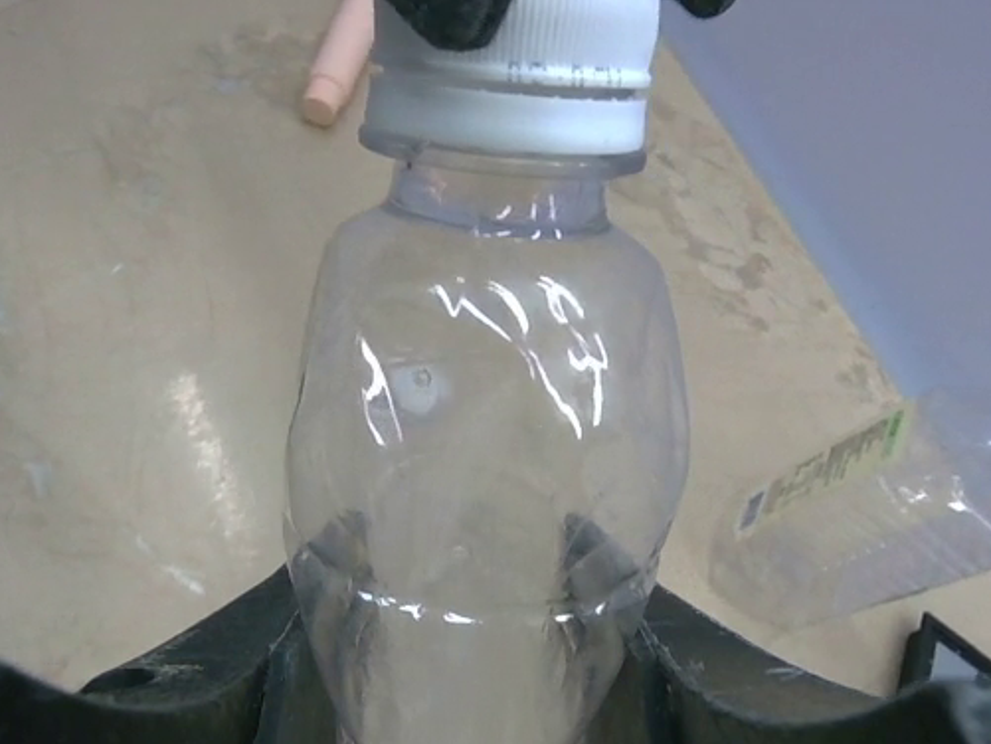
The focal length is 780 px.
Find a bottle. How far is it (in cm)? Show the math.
Location: (936, 495)
Endpoints: (879, 418), (933, 585)
Span in pixels = √((933 − 879)² + (585 − 418)²) = 176 px
Physical span ≈ 9.2 cm
Depth = focal length × physical span ÷ span in pixels = 780 × 9.2 ÷ 176 = 40.8 cm
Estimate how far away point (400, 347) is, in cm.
7.7
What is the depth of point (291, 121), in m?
0.551
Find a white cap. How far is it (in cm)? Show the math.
Location: (558, 86)
Endpoints: (372, 54), (653, 54)
Span in pixels = 653 − 372 = 281 px
Physical span ≈ 2.8 cm
Depth = focal length × physical span ÷ span in pixels = 780 × 2.8 ÷ 281 = 7.8 cm
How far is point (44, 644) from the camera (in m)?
0.366
